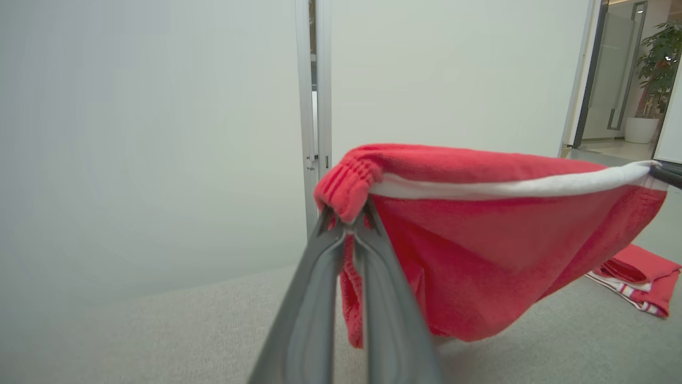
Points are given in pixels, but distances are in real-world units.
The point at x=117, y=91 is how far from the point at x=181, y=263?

~42.6 centimetres.

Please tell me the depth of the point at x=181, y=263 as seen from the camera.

~65.7 centimetres.

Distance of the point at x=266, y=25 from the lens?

~57.5 centimetres.

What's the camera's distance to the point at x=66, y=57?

~46.9 centimetres.

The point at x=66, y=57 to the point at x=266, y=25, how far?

~39.6 centimetres.

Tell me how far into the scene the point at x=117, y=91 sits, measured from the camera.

~51.4 centimetres.

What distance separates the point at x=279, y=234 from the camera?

~72.9 centimetres.

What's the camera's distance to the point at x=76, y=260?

~57.4 centimetres.

